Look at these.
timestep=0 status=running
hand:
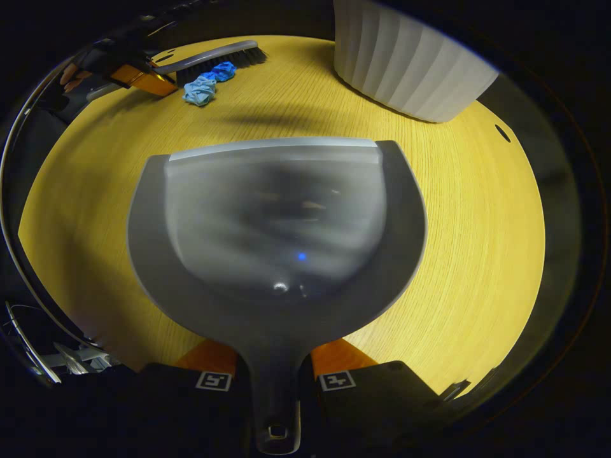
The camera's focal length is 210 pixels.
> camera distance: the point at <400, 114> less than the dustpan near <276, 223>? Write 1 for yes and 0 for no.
0
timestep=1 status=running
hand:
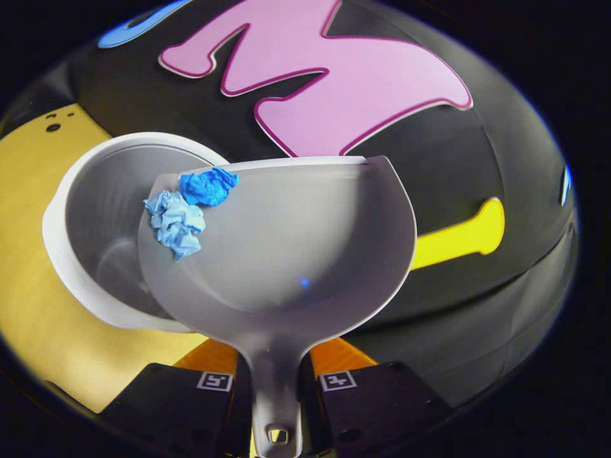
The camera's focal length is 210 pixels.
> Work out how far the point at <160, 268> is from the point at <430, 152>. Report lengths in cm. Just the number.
30.7
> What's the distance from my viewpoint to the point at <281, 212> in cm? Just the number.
17.1
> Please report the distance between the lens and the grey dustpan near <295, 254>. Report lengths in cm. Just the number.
15.8
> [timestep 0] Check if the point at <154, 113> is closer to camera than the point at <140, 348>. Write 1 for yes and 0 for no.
0
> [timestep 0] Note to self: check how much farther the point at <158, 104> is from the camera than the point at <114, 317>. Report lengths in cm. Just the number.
5.5
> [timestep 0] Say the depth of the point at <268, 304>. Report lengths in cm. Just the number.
13.8
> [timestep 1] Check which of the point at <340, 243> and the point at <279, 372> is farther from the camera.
point at <340, 243>
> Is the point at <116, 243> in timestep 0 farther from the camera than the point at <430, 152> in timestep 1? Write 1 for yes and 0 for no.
0
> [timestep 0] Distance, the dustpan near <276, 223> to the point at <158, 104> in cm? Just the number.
25.3
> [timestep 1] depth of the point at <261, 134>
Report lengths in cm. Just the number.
23.1
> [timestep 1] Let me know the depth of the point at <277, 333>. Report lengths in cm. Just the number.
11.3
